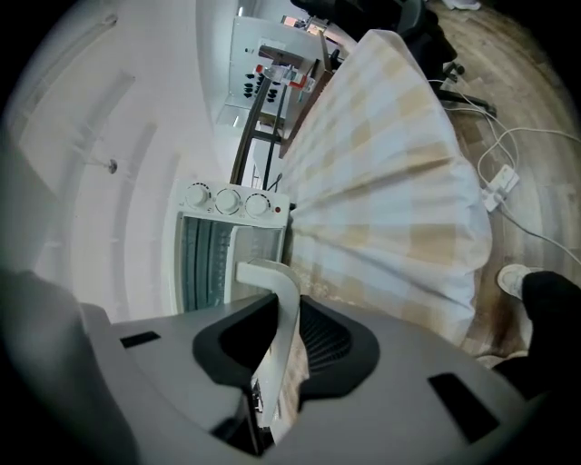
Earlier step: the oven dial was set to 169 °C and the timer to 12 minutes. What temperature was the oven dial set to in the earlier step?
The oven dial was set to 169 °C.

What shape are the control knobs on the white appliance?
Round, like short discs

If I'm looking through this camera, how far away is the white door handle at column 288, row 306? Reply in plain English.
About 9.9 cm from the camera.

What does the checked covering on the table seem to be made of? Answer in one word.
Fabric

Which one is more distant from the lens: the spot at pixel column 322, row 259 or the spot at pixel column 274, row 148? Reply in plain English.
Farther: the spot at pixel column 274, row 148

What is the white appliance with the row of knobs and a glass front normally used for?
It is normally used for baking, toasting or heating food.

